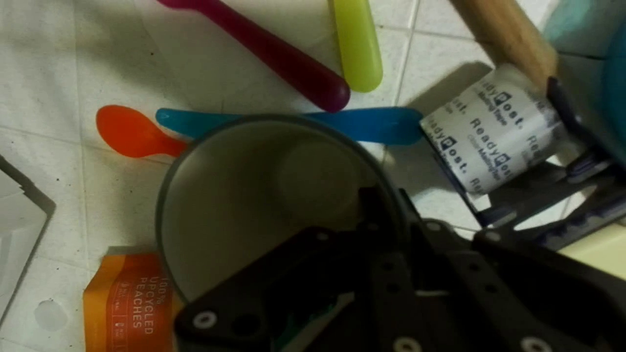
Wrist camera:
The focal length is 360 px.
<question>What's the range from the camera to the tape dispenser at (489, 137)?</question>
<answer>That's 16.3 cm.</answer>
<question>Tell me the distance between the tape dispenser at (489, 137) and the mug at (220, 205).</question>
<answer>approx 13.5 cm</answer>
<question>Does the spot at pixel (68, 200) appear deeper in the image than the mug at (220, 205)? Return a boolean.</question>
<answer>true</answer>
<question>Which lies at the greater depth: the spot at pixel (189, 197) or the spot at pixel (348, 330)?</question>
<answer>the spot at pixel (189, 197)</answer>
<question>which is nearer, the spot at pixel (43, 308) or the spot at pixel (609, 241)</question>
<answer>the spot at pixel (609, 241)</answer>
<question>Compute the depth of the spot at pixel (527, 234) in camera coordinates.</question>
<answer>It's roughly 15.3 cm from the lens.</answer>
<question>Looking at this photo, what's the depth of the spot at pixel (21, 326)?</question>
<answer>I'd say 33.2 cm.</answer>
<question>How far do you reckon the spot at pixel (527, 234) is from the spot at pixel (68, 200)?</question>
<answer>Somewhere around 31.0 cm.</answer>
